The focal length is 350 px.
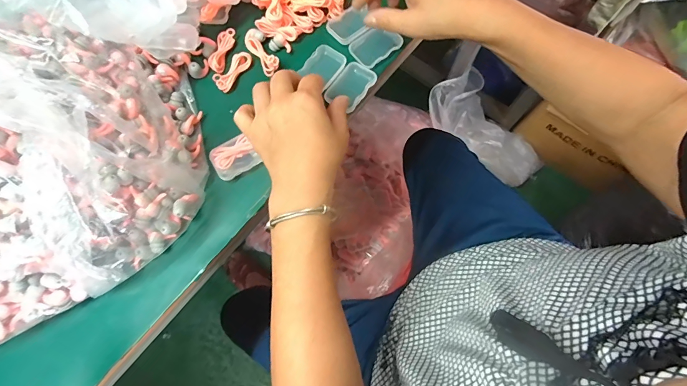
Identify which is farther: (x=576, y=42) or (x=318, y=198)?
(x=576, y=42)

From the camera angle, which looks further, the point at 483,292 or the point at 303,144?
the point at 483,292

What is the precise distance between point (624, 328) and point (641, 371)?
3.9 cm

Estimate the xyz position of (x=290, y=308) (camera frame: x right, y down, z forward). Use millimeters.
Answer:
(-39, 85, 257)

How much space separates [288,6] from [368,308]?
40.5 centimetres

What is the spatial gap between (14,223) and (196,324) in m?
0.77

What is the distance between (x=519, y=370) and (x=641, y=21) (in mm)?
786

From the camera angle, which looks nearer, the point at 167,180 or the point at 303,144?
the point at 303,144

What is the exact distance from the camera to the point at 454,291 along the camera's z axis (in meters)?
0.36

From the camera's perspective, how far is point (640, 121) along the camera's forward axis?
0.31 meters

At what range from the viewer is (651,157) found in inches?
12.27

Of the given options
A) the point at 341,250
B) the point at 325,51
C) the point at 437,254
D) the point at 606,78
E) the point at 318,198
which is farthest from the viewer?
the point at 341,250

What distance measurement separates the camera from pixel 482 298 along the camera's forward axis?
1.067 feet

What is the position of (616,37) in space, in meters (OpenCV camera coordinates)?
(0.564, -0.323, 0.724)

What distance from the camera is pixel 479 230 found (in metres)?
0.48

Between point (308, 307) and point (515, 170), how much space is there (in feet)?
3.12

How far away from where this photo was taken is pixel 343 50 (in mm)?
394

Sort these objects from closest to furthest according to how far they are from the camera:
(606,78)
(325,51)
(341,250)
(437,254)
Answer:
(606,78) < (325,51) < (437,254) < (341,250)

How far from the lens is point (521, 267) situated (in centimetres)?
33.8

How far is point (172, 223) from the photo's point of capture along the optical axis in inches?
12.76

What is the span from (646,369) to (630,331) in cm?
3.3

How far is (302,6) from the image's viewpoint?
39.3 cm

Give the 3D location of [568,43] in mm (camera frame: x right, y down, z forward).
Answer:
(197, -131, 307)
